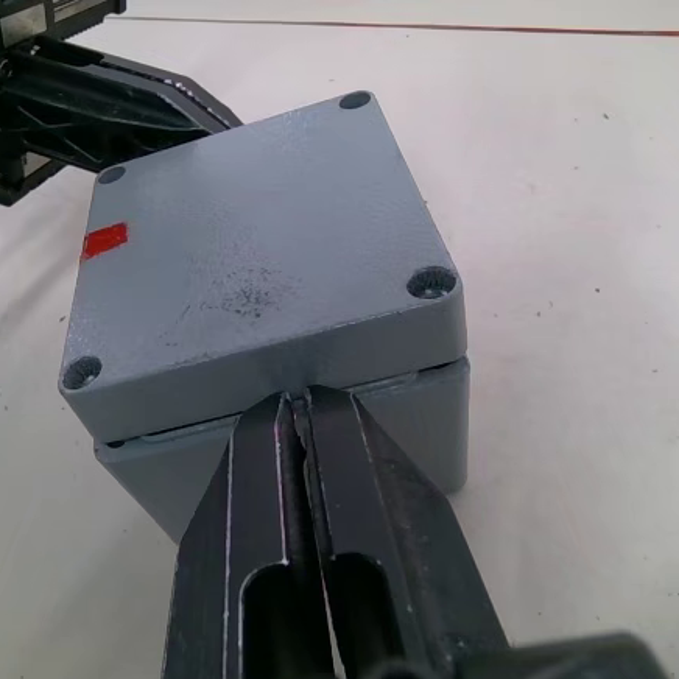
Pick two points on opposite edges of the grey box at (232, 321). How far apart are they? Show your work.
Physical span ~ 6.6 cm
Edges: (65, 350), (458, 282)
Span in the image = sqrt((458 - 65)**2 + (350 - 282)**2) = 399 px
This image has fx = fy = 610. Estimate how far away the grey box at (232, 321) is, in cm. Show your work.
Depth = focal length * physical span / span in the image = 610 * 6.6 / 399 = 10.1 cm
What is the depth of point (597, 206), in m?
0.187
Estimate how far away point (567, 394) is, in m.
0.145
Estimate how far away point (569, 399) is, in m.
0.144
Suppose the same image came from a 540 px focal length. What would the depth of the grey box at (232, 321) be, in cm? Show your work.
Depth = focal length * physical span / span in the image = 540 * 6.6 / 399 = 8.9 cm
